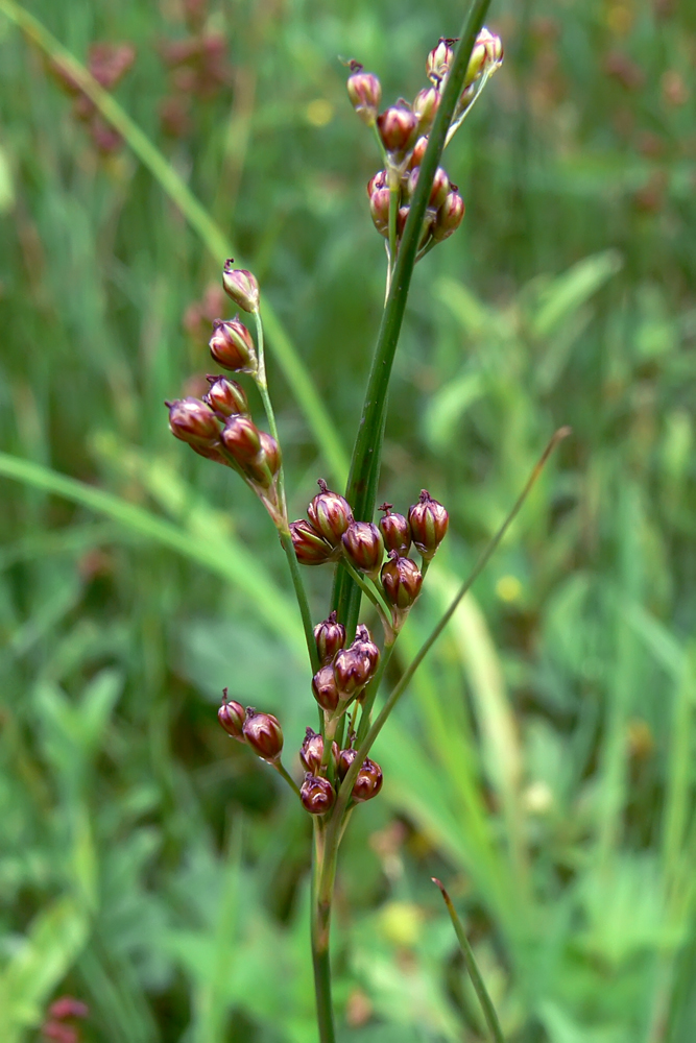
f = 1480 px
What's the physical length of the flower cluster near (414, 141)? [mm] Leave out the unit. 13
